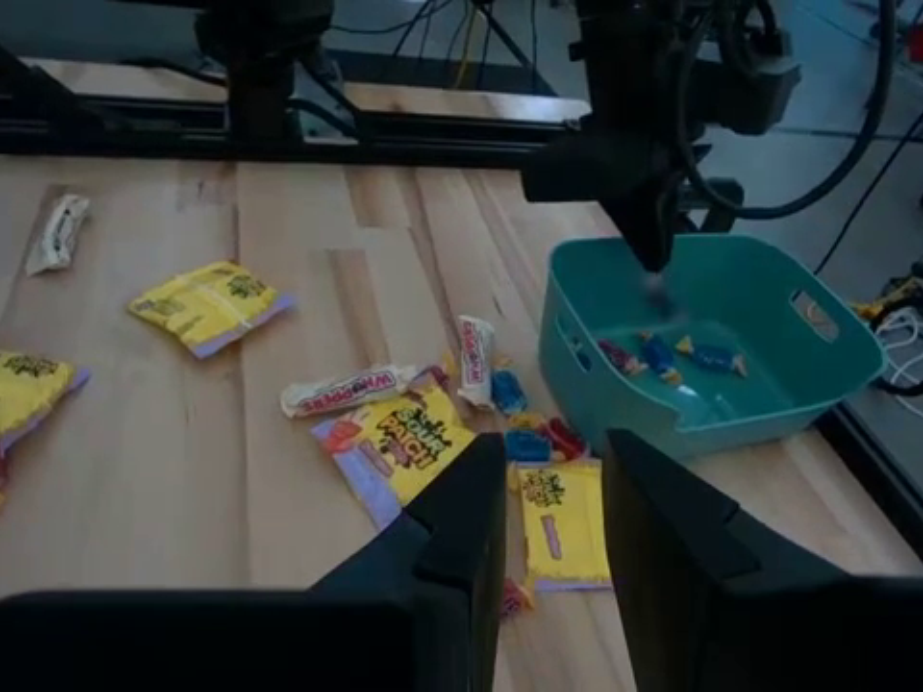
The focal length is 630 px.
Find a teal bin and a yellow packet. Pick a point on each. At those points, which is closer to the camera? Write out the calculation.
Teal bin: at (756, 306), depth ~ 48.0 cm
Yellow packet: at (214, 300), depth ~ 40.2 cm
Depths: 40.2 < 48.0
Closer to the camera: yellow packet
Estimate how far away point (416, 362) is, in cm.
41.8
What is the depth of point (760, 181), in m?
2.783
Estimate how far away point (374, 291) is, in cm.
46.1
